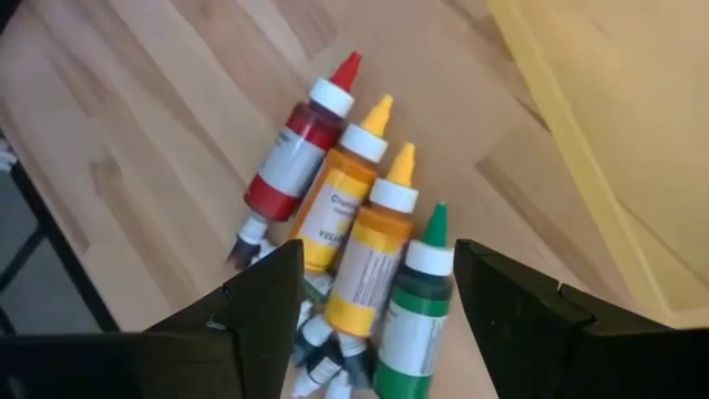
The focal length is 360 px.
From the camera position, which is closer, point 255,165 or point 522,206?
point 522,206

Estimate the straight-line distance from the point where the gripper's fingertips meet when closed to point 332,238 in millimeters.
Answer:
116

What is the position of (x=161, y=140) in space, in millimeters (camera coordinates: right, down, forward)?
(-161, -47, 301)

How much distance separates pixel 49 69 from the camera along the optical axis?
0.343 meters

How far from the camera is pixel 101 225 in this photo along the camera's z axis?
0.326 m

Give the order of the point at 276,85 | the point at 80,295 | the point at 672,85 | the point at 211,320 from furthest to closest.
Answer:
1. the point at 80,295
2. the point at 276,85
3. the point at 672,85
4. the point at 211,320

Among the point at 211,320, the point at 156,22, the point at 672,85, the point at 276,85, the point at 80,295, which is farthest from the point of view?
the point at 80,295

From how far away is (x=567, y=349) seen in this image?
61 mm

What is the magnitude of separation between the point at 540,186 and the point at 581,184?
0.069ft

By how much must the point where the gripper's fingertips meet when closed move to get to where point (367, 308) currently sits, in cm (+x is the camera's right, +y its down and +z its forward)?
(-0.2, 4.8, 10.4)

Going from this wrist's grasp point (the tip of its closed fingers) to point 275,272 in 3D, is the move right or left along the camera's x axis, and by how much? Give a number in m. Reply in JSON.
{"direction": "left", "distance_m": 0.028}

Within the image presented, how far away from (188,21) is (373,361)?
11.62 inches

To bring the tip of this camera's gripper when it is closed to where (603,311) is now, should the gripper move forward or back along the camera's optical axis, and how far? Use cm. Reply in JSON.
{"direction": "back", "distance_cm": 4.3}

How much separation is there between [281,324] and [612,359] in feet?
0.191

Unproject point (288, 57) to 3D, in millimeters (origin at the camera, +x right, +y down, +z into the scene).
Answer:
(-46, -101, 260)

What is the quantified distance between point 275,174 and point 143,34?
19.5cm

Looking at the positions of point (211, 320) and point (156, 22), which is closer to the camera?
point (211, 320)

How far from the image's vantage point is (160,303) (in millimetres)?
305

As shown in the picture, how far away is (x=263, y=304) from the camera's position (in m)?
0.067

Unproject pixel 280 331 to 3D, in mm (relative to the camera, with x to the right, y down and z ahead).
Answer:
(-15, 29, 77)

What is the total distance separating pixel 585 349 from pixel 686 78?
0.680ft

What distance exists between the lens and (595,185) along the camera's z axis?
20.0 centimetres

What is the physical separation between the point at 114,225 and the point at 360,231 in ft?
0.799

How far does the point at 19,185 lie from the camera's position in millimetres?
362

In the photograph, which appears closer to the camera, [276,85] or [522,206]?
[522,206]

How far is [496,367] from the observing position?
8.4 cm

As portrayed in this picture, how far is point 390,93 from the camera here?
0.777 ft
